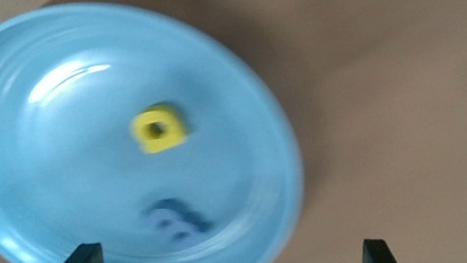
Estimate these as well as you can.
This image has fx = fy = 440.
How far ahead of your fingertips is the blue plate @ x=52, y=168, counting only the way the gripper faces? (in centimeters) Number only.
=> 9.5
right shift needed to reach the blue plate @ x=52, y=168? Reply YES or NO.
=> NO
